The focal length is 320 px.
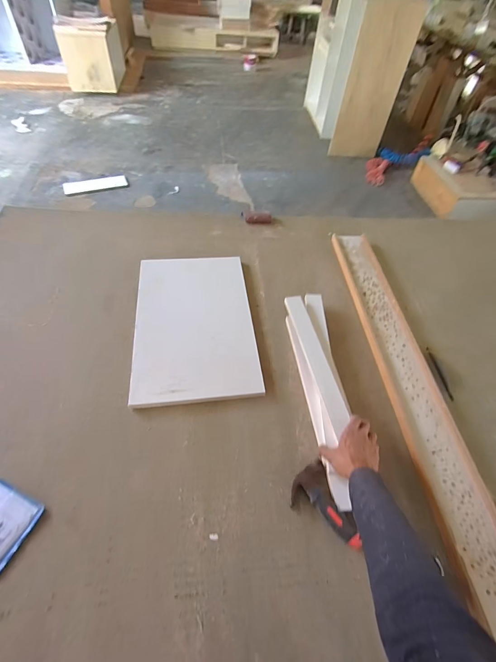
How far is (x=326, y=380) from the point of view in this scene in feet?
2.406

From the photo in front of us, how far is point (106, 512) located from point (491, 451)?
802 millimetres

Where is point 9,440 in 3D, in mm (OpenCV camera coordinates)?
(-489, 224, 662)

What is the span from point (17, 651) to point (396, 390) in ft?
2.695

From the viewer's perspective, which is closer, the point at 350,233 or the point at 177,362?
the point at 177,362

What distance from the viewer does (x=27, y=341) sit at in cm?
79.4

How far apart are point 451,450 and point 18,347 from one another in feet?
3.324

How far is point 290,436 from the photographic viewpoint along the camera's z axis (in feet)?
2.320

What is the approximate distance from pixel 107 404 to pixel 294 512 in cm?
45.1

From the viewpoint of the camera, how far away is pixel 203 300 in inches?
35.98

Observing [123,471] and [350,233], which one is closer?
[123,471]

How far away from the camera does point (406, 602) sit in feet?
1.204

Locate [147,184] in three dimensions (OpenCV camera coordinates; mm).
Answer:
(-782, -1134, 2510)

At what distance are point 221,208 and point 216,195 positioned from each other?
15.0 centimetres

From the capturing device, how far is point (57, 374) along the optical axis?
757 millimetres

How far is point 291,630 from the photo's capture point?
512 mm

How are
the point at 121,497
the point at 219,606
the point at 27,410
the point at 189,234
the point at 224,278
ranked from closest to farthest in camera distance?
the point at 219,606, the point at 121,497, the point at 27,410, the point at 224,278, the point at 189,234

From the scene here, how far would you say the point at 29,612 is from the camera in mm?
503

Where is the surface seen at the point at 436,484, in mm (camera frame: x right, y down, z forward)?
(378, 308, 647)

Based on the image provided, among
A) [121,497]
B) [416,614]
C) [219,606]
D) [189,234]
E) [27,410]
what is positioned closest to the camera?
[416,614]

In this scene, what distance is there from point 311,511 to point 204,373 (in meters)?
0.364

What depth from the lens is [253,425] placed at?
0.712 meters

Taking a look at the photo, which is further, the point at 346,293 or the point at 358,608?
the point at 346,293
